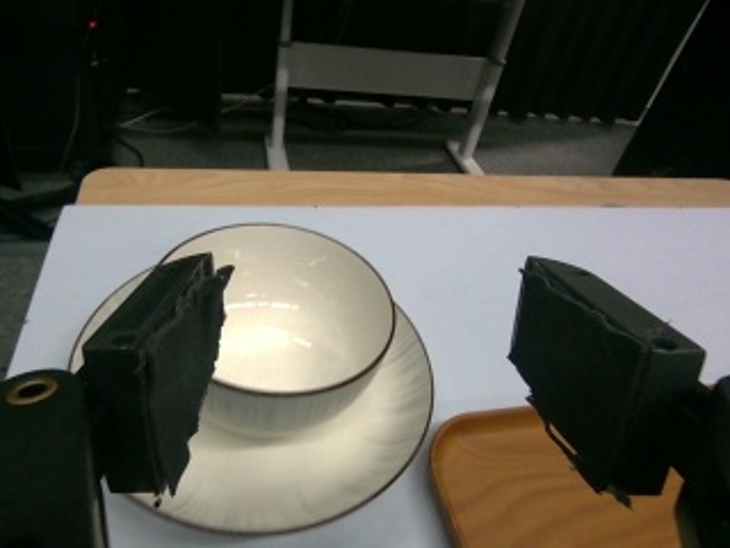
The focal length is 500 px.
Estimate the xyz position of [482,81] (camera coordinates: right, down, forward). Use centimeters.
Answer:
(41.6, -69.1, 181.4)

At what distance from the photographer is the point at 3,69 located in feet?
3.761

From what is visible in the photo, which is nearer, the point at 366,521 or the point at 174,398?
the point at 174,398

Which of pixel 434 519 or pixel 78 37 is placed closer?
pixel 434 519

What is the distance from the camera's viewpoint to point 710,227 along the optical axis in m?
0.533

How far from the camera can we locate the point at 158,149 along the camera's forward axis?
65.69 inches

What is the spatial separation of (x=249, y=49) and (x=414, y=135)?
74.9 cm

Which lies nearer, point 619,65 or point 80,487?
point 80,487

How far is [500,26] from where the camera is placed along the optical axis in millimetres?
1697

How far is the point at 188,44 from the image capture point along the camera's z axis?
152.7 centimetres

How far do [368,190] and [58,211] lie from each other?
117.3 cm

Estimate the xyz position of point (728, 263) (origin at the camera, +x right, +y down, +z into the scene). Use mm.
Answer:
(331, -9, 481)

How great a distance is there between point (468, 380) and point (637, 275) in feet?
0.720

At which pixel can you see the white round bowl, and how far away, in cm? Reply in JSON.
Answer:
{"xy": [295, 302], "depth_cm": 28.7}

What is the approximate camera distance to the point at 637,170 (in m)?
1.597

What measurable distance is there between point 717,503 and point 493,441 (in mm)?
215

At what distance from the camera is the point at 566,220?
48.9 cm

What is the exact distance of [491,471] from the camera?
0.846ft
